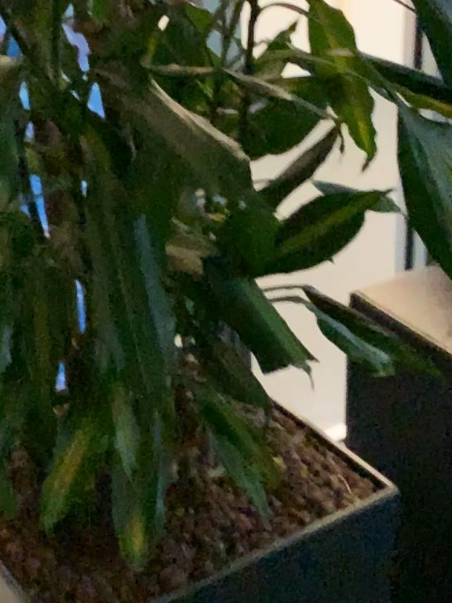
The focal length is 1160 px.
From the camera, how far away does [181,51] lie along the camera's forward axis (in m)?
0.97

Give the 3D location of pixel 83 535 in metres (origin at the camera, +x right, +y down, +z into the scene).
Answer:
(-0.14, 0.23, 1.16)

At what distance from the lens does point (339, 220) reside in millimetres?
1054

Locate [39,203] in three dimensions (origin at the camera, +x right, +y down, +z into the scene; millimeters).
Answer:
(-165, -86, 1023)

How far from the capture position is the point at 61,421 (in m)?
1.06

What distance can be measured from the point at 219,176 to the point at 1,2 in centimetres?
27

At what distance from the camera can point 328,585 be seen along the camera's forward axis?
1215 millimetres

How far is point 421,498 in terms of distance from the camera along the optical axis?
1789 mm

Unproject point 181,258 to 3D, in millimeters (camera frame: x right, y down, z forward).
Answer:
(-38, -36, 982)

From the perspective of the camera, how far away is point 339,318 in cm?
103

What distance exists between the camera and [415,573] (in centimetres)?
188

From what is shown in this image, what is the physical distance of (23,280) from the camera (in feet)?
3.01

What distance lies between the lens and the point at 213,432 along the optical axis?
103cm
